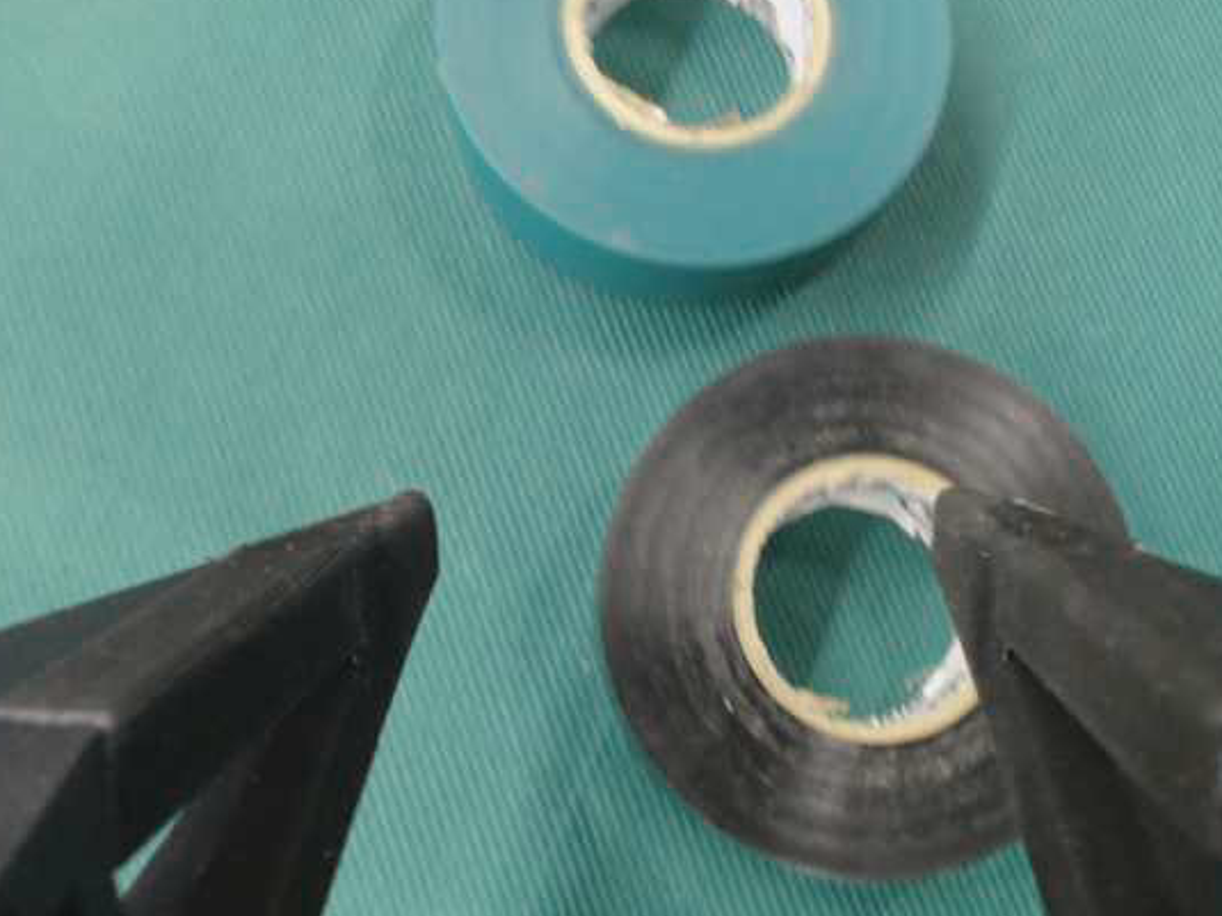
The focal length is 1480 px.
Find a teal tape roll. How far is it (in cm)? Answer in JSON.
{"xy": [649, 206], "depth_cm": 19.6}
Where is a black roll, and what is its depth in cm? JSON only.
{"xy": [843, 807], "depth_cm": 18.1}
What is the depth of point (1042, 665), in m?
0.119
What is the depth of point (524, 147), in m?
0.196
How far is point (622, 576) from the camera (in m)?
0.184
